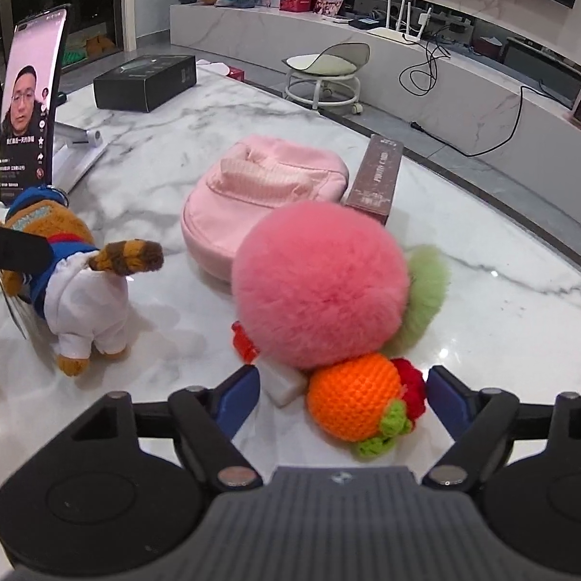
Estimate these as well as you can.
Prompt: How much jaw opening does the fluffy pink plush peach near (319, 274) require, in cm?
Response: 7.7

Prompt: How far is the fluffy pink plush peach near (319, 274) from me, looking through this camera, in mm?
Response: 136

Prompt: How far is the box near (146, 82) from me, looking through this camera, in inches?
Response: 12.3

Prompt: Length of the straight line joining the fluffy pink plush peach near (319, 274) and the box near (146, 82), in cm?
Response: 35.9

